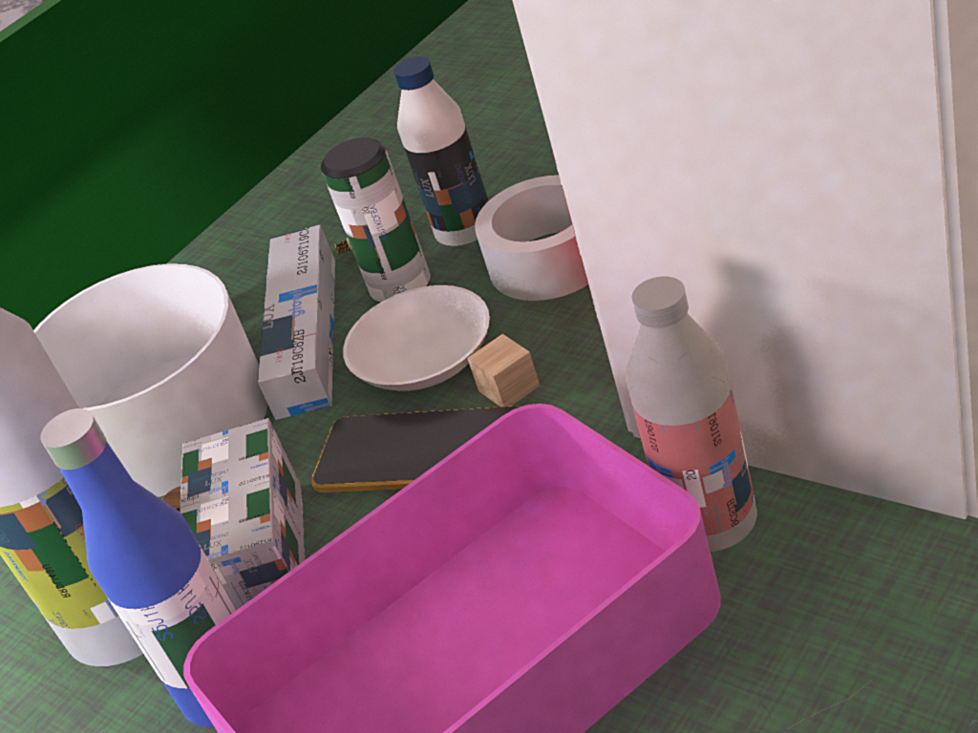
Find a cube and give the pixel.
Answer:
(503,371)

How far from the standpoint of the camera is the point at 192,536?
835 mm

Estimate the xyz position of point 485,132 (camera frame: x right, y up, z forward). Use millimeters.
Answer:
(-3, 222, 1357)

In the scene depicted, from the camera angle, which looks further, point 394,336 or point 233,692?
point 394,336

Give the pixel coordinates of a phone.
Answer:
(394, 447)

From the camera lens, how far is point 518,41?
1.480 meters

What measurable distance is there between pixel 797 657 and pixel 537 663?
15.9 cm

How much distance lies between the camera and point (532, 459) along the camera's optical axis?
952 millimetres

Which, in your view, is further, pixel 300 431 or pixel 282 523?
pixel 300 431

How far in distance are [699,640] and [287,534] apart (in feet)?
0.930

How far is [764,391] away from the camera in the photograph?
886 millimetres

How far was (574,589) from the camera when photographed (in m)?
0.897

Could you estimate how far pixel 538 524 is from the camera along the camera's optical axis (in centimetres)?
94.7

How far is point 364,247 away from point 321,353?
0.315ft

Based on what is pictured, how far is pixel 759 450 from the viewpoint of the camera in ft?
3.039

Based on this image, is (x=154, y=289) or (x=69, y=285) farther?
(x=69, y=285)

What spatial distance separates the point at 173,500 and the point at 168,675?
17.7cm

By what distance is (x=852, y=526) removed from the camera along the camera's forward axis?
88.2 cm

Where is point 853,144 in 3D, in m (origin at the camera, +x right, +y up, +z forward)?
(0.184, 0.112, 0.725)
